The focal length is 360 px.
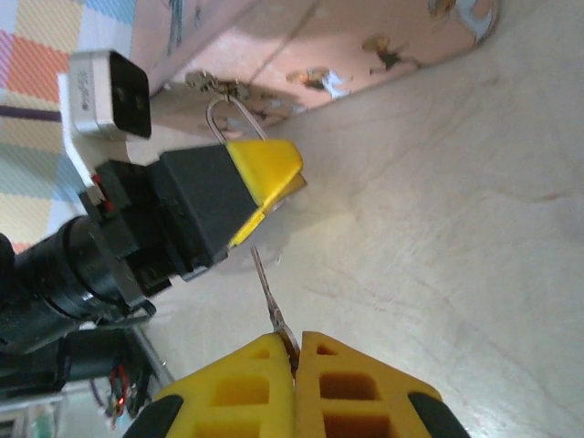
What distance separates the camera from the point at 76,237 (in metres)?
0.189

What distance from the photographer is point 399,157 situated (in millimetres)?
181

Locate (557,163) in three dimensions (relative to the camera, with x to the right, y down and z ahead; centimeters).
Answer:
(9.8, -2.1, 12.9)

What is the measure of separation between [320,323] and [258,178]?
95 mm

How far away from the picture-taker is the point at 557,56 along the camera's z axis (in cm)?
13.3

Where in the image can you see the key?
(271, 299)

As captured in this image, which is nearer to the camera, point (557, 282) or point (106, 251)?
point (557, 282)

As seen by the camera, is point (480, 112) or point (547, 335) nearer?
point (547, 335)

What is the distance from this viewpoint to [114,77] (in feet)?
0.597

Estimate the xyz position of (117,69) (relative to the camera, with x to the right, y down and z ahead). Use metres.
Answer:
(-0.088, -0.078, 0.184)

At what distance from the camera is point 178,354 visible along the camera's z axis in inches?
13.80

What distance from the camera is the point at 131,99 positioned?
0.650ft

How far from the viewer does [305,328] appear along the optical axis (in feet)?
0.721

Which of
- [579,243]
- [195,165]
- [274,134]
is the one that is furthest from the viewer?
[274,134]

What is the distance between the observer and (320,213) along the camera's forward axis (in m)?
0.220

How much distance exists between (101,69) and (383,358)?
200 millimetres

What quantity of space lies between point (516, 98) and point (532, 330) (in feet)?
0.296

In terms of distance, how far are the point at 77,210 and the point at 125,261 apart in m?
0.628
